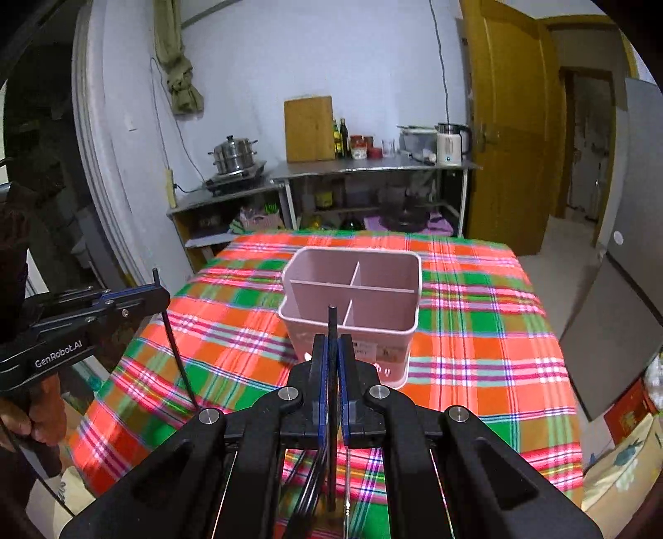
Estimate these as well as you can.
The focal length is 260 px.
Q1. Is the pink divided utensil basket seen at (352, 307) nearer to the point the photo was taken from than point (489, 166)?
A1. Yes

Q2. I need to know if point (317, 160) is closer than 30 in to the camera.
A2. No

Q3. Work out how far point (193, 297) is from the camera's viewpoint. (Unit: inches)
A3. 19.2 in

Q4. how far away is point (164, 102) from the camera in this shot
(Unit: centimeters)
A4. 107.4 cm

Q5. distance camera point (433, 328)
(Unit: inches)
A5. 14.2 in

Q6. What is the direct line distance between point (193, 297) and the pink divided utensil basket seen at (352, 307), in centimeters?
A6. 37.3 cm

